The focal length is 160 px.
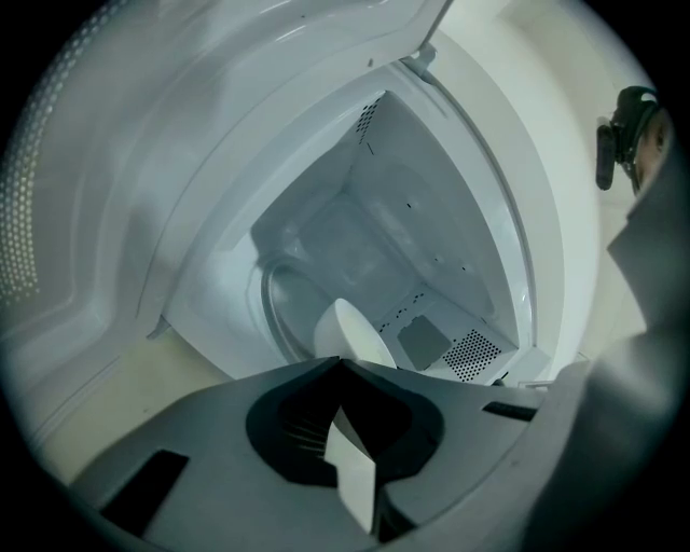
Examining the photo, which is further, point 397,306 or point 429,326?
point 397,306

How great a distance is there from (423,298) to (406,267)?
0.075 m

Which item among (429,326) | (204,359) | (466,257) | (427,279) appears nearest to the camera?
(204,359)

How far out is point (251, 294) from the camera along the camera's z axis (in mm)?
136

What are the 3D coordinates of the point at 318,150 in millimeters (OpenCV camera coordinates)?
(-14, -70, 77)

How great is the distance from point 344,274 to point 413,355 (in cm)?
20.4

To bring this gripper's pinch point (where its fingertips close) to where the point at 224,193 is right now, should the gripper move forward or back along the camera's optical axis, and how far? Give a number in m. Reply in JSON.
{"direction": "back", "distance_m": 0.054}

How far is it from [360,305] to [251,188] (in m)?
0.326

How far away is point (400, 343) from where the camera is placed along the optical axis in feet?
0.940

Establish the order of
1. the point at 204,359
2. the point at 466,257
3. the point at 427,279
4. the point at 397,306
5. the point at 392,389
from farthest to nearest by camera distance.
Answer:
the point at 397,306, the point at 427,279, the point at 466,257, the point at 204,359, the point at 392,389

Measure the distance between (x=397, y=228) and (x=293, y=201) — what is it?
18.0 centimetres

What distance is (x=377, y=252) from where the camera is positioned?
1.111 feet

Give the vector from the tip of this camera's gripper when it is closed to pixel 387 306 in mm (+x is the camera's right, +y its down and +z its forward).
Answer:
(94, 21, 262)

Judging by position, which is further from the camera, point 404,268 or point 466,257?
point 404,268

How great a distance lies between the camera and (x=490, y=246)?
0.091 meters

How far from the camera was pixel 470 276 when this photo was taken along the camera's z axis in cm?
18.1

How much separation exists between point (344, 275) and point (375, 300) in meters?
0.094

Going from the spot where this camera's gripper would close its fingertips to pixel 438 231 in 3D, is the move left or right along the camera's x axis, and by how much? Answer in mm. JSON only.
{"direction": "right", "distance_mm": 104}

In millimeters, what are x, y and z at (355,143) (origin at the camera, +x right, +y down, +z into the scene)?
(9, -105, 109)

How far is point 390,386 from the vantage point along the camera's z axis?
70mm

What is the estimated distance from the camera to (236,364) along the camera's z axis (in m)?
0.096

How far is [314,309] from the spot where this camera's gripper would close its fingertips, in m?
0.127

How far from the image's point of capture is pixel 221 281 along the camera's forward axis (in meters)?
0.101

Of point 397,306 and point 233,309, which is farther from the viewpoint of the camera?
point 397,306

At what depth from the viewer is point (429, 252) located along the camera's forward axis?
25.0 cm

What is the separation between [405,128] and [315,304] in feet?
0.745

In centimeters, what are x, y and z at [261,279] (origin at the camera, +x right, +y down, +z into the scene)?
(-8.4, 0.5, 15.5)
